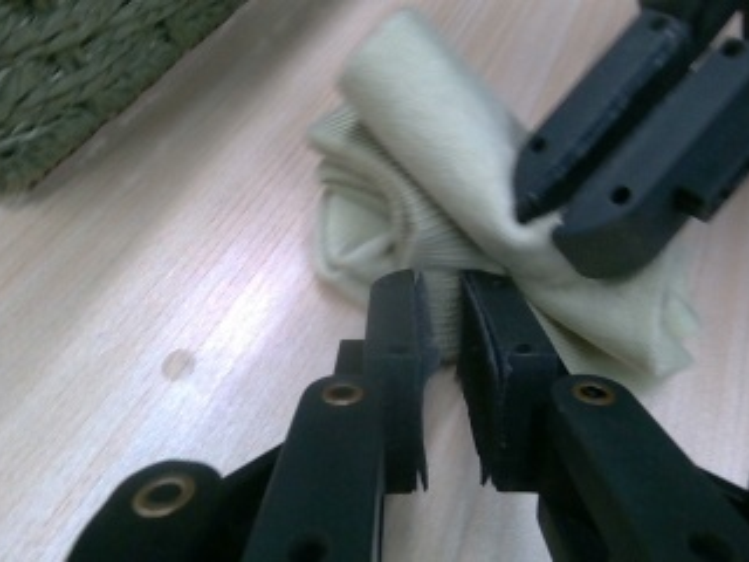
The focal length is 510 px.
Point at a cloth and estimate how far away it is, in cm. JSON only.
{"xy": [420, 141], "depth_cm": 7.9}
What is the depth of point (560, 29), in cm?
18.1
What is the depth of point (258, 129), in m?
0.132
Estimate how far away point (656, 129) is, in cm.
7.7
